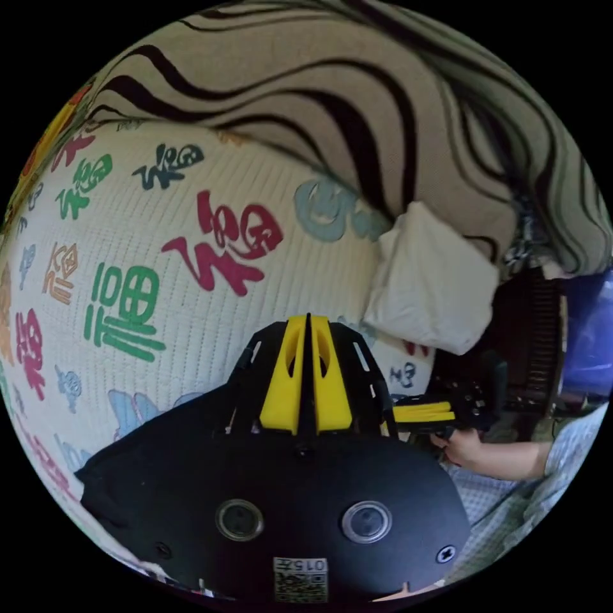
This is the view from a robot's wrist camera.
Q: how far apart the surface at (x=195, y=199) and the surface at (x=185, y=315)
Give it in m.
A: 0.135 metres
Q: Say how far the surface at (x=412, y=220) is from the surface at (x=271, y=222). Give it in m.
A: 0.198 metres
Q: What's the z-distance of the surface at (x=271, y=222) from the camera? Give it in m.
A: 0.204 metres
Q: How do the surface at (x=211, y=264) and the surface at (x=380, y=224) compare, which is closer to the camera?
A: the surface at (x=211, y=264)
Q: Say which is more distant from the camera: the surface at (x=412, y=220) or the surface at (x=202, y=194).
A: the surface at (x=412, y=220)
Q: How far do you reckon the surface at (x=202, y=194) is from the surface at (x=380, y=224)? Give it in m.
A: 0.286 metres
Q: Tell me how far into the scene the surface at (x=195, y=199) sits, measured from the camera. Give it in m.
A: 0.158 metres
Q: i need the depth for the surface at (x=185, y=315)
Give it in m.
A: 0.163 metres
